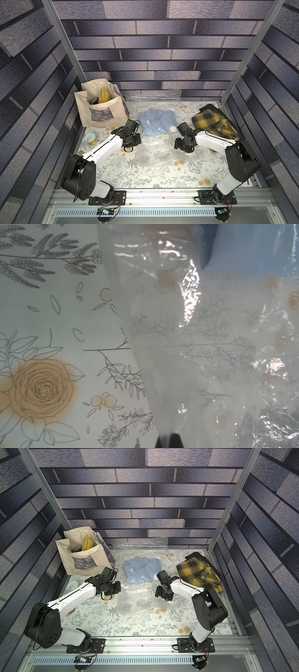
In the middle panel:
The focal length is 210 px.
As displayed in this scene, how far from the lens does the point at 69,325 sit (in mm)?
153

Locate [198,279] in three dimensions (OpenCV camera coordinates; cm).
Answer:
(4.1, -4.4, 16.9)

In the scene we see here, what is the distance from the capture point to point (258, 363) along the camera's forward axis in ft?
0.648

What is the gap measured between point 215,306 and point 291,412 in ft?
0.478

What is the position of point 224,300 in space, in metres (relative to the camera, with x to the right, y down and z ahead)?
(0.066, -0.030, 0.178)

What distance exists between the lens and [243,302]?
0.183 meters

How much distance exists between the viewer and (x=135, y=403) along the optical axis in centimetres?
17.4

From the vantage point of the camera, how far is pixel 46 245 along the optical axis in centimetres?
14.1

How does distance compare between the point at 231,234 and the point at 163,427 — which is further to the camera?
the point at 163,427

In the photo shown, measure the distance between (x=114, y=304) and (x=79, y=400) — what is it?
7.2cm

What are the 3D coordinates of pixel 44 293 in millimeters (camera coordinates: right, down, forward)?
(-70, -28, 146)

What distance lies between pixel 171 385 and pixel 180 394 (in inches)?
0.48

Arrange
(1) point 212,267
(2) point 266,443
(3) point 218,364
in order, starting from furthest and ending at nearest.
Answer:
(2) point 266,443
(3) point 218,364
(1) point 212,267

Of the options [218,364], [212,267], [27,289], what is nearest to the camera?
[27,289]

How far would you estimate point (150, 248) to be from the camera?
157mm

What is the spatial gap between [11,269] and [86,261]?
4.6 cm

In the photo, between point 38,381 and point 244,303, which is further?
point 244,303

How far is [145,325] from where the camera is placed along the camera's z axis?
0.166 meters

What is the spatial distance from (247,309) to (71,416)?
0.552ft

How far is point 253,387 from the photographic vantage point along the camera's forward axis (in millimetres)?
201

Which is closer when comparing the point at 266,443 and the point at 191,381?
the point at 191,381

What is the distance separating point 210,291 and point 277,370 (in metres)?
0.108

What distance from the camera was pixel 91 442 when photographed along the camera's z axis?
17.1 cm
